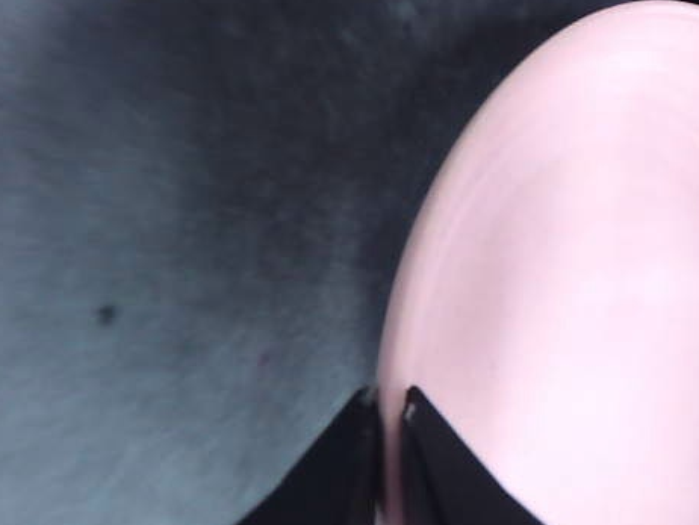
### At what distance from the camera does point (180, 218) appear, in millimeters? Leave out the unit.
192

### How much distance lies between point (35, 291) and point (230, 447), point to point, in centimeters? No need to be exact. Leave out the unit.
7

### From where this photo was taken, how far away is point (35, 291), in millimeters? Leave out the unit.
181

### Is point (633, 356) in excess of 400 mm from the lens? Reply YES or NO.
NO

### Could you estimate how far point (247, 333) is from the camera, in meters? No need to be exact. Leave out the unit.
0.20

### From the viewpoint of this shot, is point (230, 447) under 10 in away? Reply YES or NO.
YES

